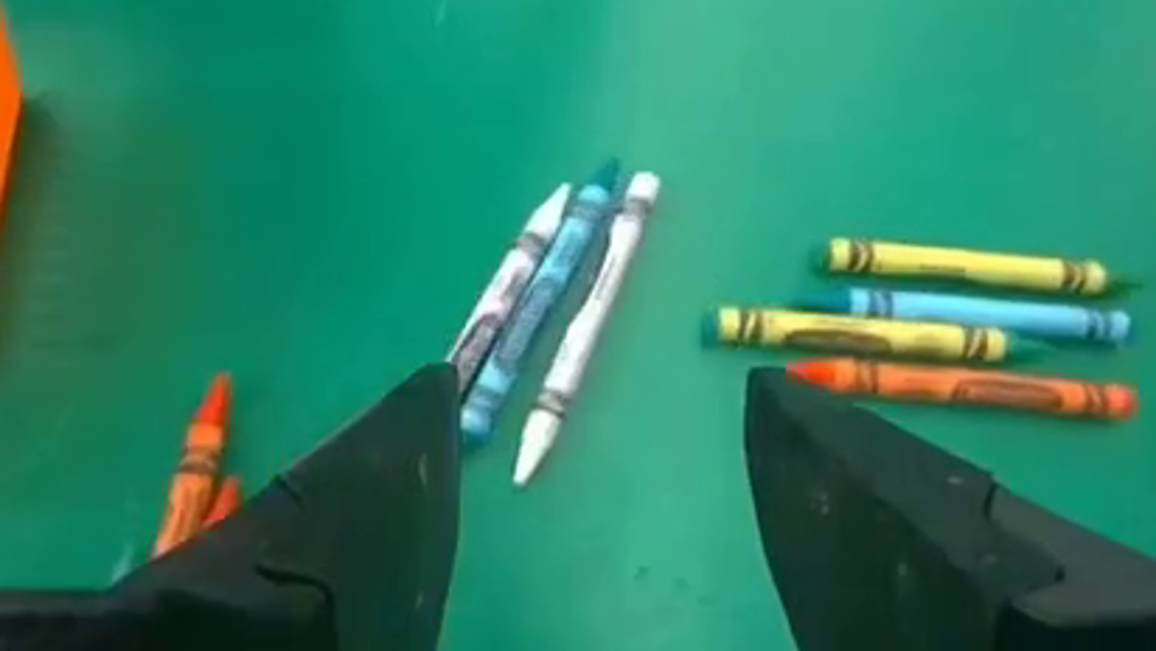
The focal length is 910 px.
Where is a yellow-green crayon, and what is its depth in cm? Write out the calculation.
Location: (761, 326)
Opposite edges: (705, 322), (1038, 350)
Size in pixels = √((1038 - 705)² + (350 - 322)²) = 334 px
True size ≈ 9.2 cm
Distance = focal length · true size / size in pixels = 910 · 9.2 / 334 = 25.1 cm
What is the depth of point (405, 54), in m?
0.279
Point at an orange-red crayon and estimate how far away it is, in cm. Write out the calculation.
Location: (1098, 402)
Opposite edges: (787, 368), (1135, 405)
Size in pixels = √((1135 - 787)² + (405 - 368)²) = 350 px
True size ≈ 9.2 cm
Distance = focal length · true size / size in pixels = 910 · 9.2 / 350 = 23.9 cm
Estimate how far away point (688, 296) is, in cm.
24.8
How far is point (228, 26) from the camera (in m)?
0.280
